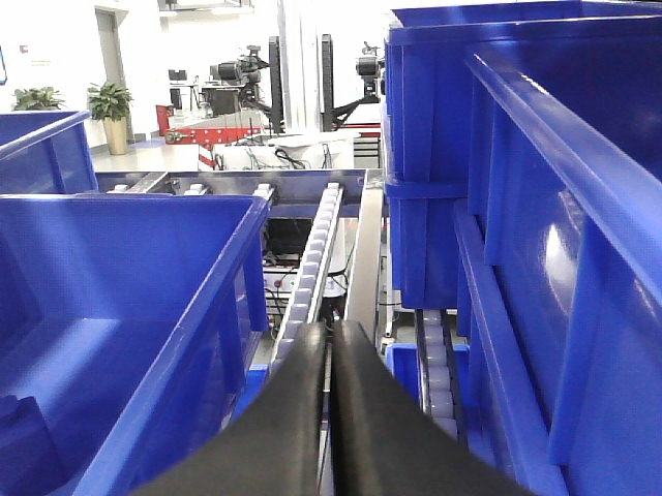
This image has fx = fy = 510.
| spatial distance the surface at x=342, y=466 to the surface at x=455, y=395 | 48.6 centimeters. |
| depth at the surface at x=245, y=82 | 234.8 centimeters. |
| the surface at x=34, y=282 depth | 64.5 centimeters. |
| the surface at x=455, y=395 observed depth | 52.7 centimeters. |
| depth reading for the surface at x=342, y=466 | 7.7 centimeters. |
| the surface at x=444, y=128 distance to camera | 52.6 centimeters. |
